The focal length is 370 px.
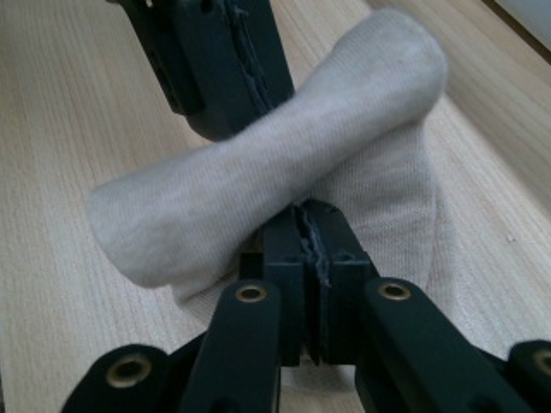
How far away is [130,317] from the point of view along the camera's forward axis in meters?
0.114

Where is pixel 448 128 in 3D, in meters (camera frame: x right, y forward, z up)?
(0.064, 0.139, 0.029)

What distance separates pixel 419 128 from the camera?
0.085 m

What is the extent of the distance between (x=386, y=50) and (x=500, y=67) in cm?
10.1

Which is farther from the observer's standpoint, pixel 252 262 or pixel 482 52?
pixel 482 52

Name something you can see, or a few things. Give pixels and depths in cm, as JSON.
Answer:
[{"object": "sock", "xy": [264, 172], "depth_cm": 7.7}]

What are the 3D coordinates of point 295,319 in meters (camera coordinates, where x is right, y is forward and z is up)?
(0.003, 0.064, -0.019)

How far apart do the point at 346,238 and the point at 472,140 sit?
0.093 m

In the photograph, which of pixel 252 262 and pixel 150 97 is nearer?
pixel 252 262

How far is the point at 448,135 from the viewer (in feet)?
0.453

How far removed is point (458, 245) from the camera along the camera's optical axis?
0.120 meters

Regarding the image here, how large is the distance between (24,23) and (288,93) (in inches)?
6.31

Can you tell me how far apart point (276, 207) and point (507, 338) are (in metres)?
0.084

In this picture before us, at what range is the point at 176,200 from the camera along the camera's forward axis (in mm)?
76

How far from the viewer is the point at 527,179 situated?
130 millimetres

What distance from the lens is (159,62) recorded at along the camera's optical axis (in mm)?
80

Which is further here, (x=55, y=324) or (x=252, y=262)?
(x=55, y=324)

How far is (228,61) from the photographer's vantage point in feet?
0.253
